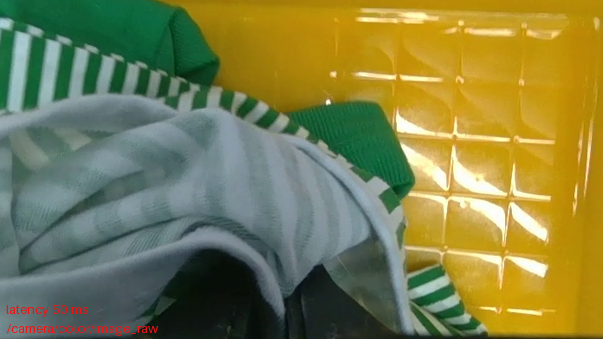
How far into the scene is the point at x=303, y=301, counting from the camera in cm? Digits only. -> 9.8
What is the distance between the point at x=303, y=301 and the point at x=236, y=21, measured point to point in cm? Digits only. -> 19.3
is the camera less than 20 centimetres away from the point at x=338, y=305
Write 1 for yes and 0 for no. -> 1
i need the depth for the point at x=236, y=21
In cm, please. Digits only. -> 26.5
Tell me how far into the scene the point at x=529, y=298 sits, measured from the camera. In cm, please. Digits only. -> 25.7
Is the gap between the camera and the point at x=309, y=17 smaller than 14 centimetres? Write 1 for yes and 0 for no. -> 0
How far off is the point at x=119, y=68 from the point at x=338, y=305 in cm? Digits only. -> 13.3
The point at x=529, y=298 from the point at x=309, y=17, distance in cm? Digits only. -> 16.3
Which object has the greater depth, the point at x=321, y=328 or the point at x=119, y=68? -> point at x=119, y=68
